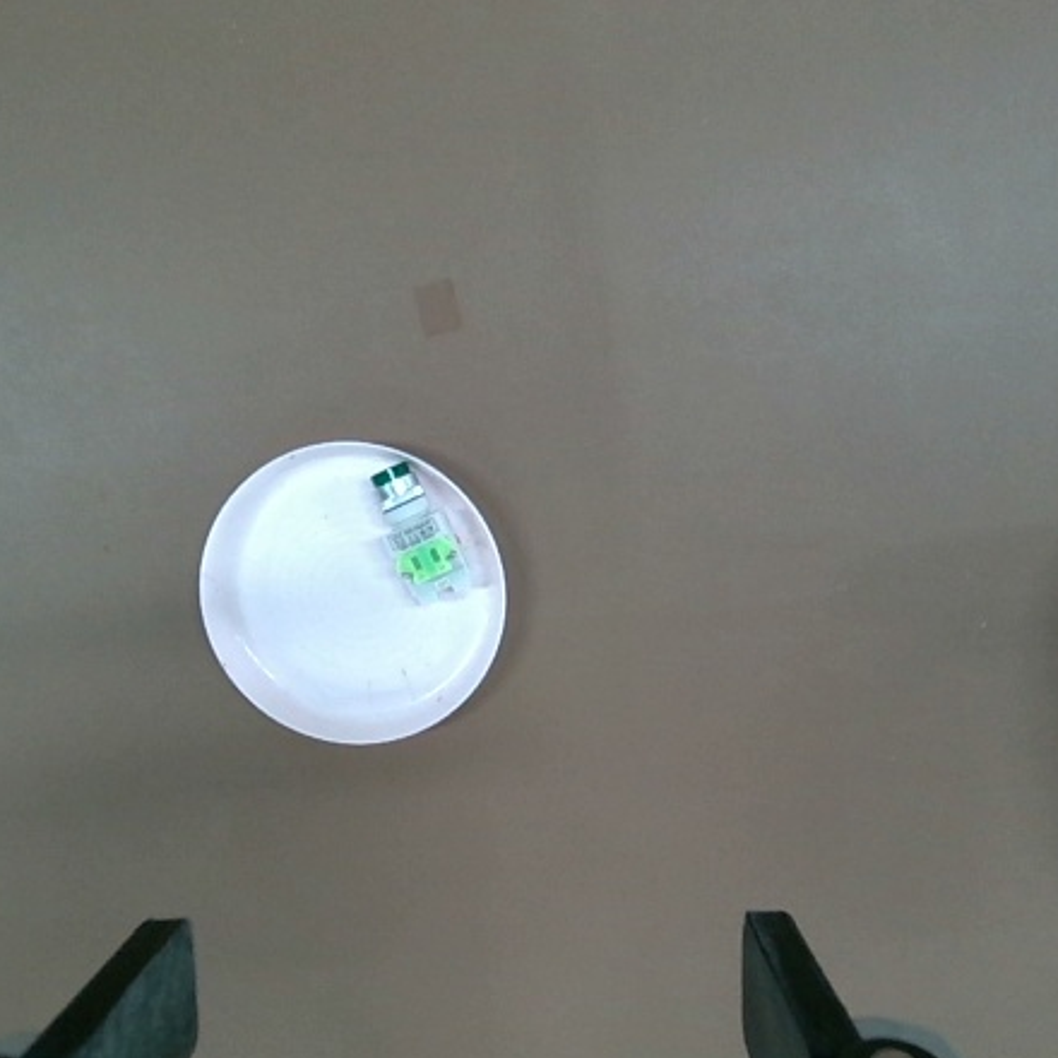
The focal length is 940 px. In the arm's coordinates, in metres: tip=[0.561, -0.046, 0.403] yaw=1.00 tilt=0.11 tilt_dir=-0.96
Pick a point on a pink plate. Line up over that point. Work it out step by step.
Pink plate: pixel (299, 657)
Where the gripper would land: (545, 556)
Error right in the image ≈ -0.154 m
Error up in the image ≈ -0.061 m
Image right, in the arm's axes = (cos(yaw), sin(yaw)) = (cos(1.00), sin(1.00)) = (0.540, 0.841)
Image up, in the arm's axes = (-sin(yaw), cos(yaw)) = (-0.841, 0.540)
Move = error right × image right + error up × image up = -0.154 × (0.540, 0.841) + (-0.061) × (-0.841, 0.540) = (-0.032, -0.162) m
New position = tip + move = (0.561, -0.046) + (-0.032, -0.162) = (0.529, -0.208) m
Distance to move = √((-0.032)² + (-0.162)²) = 0.165 m
Lined up before the move (within 0.02 m)? 0.165 ≥ 0.02, so no
